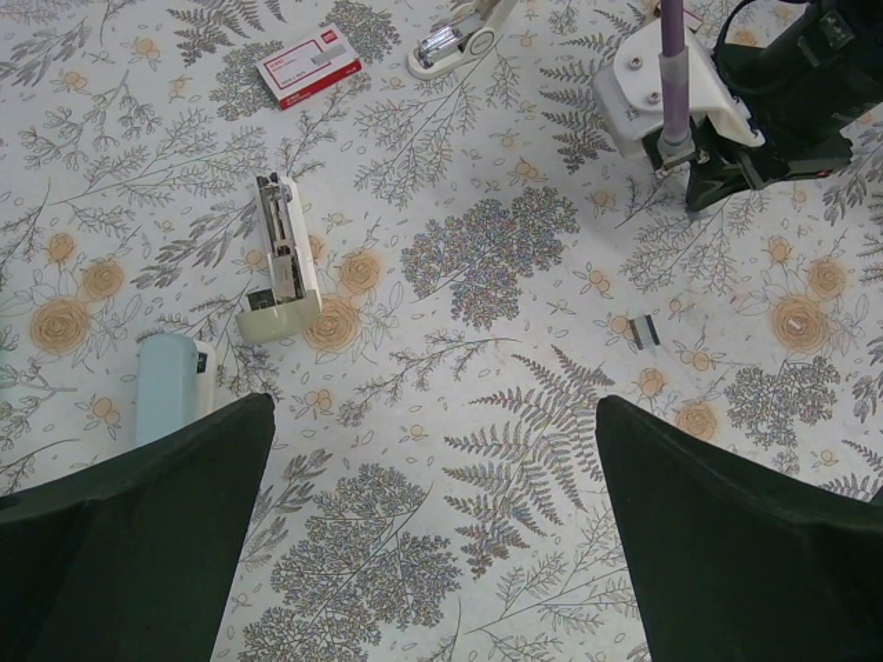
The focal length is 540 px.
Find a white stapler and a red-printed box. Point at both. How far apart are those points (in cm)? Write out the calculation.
White stapler: at (286, 309), depth: about 28.1 cm
Red-printed box: at (323, 58), depth: about 39.1 cm
Difference in the image plane: about 19.1 cm
Depth difference = 39.1 - 28.1 = 11.0 cm
Distance = sqrt(difference in the image plane^2 + depth difference^2) = sqrt(19.1^2 + 11.0^2) = 22.0 cm
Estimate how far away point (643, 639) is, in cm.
32.9
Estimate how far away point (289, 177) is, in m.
0.385
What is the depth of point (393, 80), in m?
0.403
